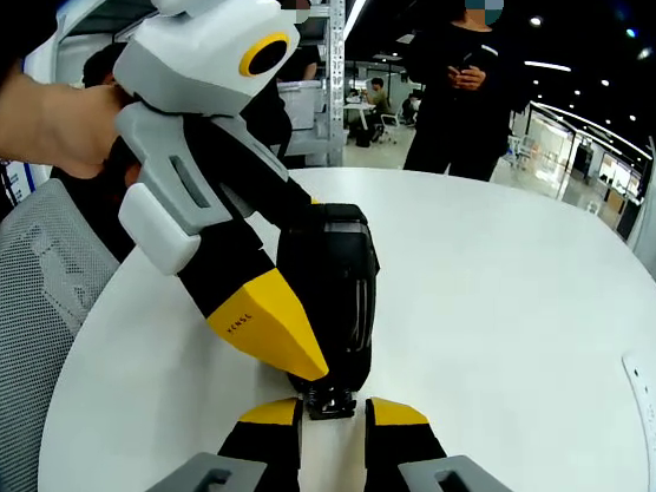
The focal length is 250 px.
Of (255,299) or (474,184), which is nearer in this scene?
(255,299)

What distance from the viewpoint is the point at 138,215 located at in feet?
0.211

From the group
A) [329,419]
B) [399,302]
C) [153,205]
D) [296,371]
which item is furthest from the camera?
[399,302]

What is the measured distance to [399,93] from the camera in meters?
4.686

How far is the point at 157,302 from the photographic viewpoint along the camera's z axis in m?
0.189

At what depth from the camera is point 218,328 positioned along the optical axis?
0.081m

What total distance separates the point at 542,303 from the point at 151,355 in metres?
0.357

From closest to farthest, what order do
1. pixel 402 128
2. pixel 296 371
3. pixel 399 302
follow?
pixel 296 371
pixel 399 302
pixel 402 128

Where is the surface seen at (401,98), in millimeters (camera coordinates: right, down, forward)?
(1586, -3344, 4708)

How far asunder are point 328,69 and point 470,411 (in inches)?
37.03

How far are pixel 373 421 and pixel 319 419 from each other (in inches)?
2.00

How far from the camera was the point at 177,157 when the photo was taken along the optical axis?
0.260ft

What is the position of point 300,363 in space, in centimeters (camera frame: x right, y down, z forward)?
(-1.1, 4.4, 8.6)

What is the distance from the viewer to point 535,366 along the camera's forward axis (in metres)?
0.127

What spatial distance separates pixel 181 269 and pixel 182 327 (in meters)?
0.126

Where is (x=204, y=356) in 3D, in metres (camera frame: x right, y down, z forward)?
(-0.088, 0.075, 0.148)

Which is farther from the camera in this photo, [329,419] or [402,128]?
[402,128]

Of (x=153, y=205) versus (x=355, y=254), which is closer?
(x=153, y=205)

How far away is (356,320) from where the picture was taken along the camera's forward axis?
0.100m

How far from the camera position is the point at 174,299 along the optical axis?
19.3 centimetres

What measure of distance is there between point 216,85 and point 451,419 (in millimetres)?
211

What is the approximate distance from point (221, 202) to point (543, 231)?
1.497 ft

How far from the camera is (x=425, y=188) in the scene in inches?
15.87
